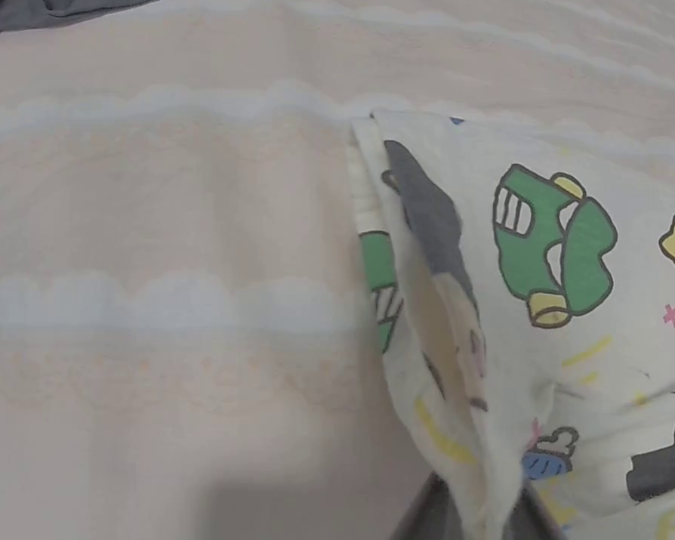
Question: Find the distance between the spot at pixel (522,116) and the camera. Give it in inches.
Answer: It's roughly 5.7 in from the lens.

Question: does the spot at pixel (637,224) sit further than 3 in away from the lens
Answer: yes

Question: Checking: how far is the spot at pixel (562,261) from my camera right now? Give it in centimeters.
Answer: Around 10.6 cm.

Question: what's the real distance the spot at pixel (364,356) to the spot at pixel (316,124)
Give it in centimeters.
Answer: They're about 8.2 cm apart.

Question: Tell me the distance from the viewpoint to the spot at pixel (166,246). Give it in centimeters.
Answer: 11.4 cm or so.

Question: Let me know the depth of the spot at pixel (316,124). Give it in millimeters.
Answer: About 136 mm.

